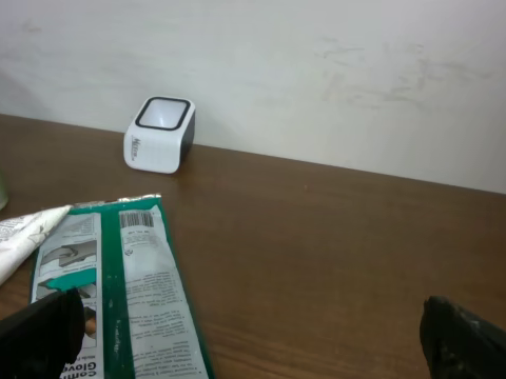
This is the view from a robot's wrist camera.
What's the left-right separation from the fingertips to the barcode at (133, 219) (mm)?
131 mm left
How far apart are the jaw tips and the teal packet at (104, 256) (mm)?
283 mm
how far forward must the claw go to be level with the barcode at (133, 219)
[mm]
275 mm
